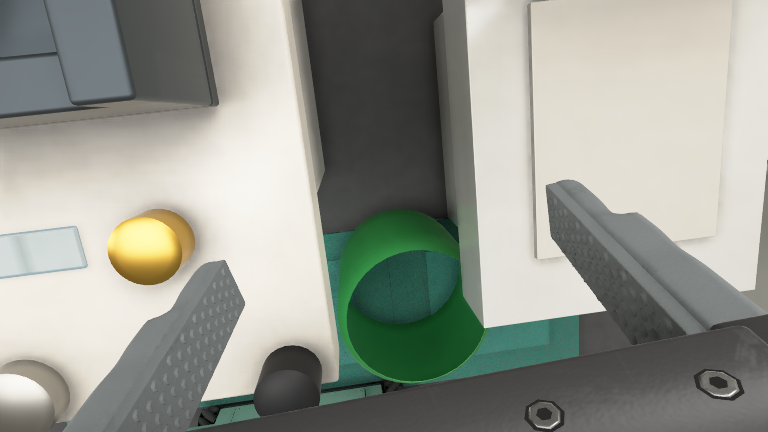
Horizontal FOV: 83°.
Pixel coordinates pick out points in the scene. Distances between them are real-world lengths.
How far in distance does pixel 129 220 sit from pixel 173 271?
33 millimetres

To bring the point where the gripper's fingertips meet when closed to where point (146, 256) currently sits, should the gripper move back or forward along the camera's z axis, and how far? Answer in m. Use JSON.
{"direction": "forward", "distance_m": 0.067}

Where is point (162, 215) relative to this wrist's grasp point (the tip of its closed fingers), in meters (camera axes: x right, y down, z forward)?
(-0.115, -0.011, 0.074)

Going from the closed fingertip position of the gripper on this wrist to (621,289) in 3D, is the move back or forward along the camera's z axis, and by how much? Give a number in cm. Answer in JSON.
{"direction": "back", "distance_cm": 5.4}

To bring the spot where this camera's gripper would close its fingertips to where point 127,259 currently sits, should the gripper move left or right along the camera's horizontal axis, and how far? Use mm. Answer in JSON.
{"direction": "left", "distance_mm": 129}

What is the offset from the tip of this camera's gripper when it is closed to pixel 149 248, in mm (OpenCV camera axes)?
(-118, 5, 67)

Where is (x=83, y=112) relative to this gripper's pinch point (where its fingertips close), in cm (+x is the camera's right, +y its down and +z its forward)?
(-11.4, -5.0, 1.3)

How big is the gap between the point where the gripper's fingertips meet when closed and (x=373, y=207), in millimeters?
976

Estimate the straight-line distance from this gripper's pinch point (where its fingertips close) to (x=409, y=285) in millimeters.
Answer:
1035

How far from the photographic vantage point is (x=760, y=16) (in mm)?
584

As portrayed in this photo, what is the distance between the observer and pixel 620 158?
1.969 feet

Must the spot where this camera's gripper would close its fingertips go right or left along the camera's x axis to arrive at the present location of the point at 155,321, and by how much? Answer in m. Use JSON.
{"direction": "left", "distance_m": 0.066}

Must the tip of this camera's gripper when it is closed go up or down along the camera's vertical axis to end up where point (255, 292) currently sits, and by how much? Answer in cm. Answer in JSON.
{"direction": "down", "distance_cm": 3.3}

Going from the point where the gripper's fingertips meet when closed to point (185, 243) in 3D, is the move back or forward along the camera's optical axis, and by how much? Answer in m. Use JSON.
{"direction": "forward", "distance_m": 0.076}

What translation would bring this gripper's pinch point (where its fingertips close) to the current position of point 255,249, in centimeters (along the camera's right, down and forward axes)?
(-7.3, 0.8, 9.4)

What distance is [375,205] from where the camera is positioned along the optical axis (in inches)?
44.35

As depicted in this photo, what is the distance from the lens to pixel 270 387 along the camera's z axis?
23.3 cm

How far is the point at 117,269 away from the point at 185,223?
0.039m

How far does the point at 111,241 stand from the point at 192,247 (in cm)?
3.8

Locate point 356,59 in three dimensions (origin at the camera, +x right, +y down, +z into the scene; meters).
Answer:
(-0.065, -0.372, 1.043)
